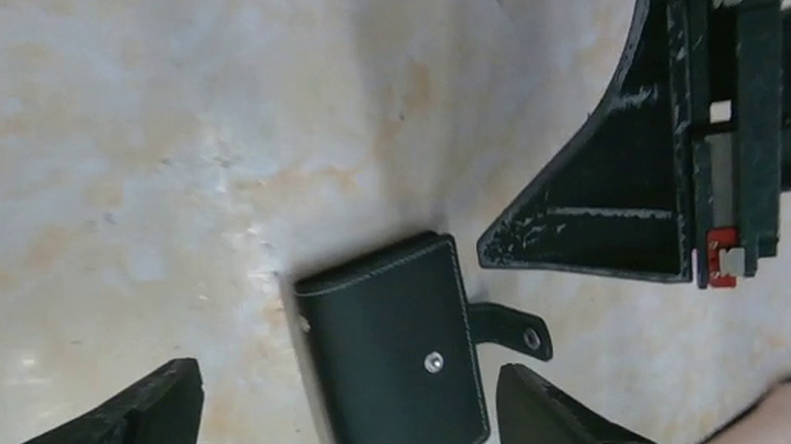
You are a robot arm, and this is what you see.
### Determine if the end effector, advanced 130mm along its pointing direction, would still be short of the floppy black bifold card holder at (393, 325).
No.

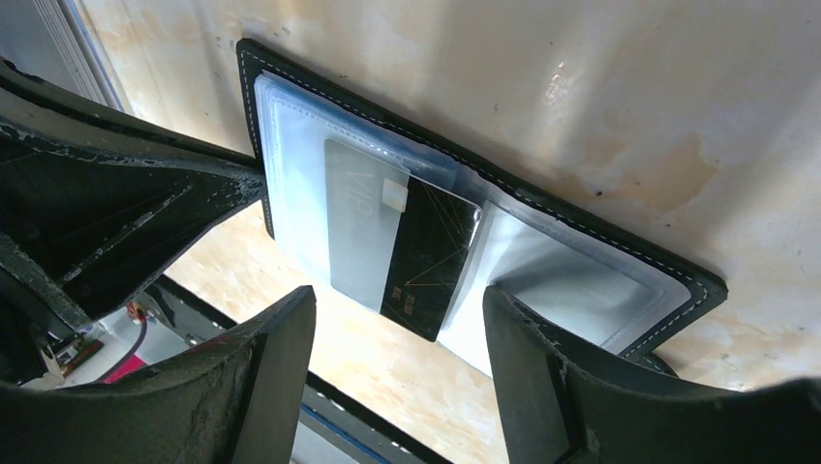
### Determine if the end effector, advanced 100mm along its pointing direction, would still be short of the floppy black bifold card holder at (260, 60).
No.

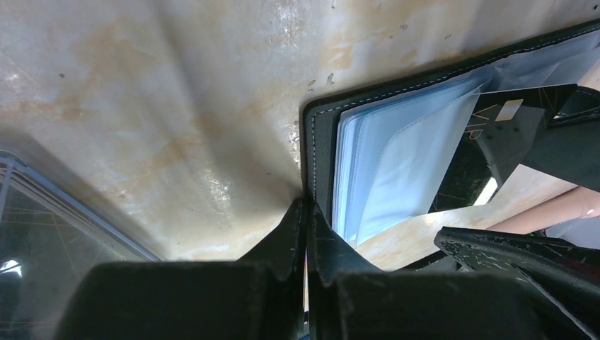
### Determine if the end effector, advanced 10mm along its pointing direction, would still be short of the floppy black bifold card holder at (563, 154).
Yes.

